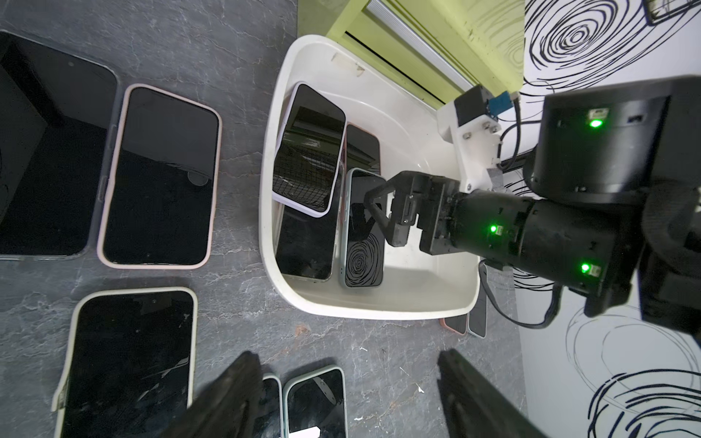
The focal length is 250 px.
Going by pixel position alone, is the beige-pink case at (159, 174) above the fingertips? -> Yes.
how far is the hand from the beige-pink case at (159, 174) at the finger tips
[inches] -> Roughly 8.8 inches.
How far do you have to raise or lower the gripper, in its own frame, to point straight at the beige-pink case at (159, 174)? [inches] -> 1.0 inches up.
